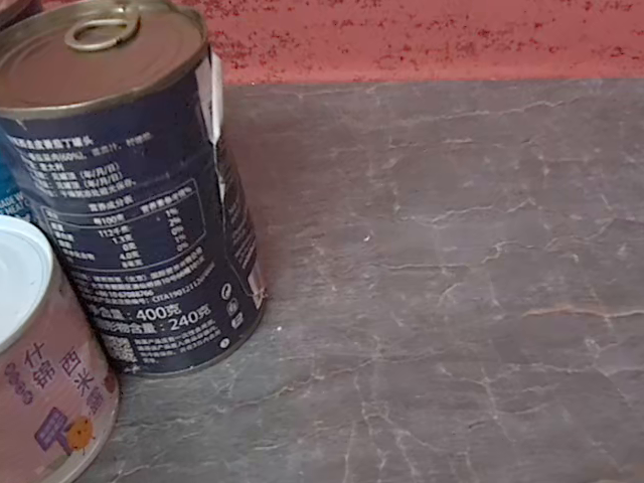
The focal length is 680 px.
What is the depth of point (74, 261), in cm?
22.5
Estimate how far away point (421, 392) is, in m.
0.249
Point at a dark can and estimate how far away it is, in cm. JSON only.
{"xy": [93, 89], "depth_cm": 19.5}
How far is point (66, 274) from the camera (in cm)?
23.5
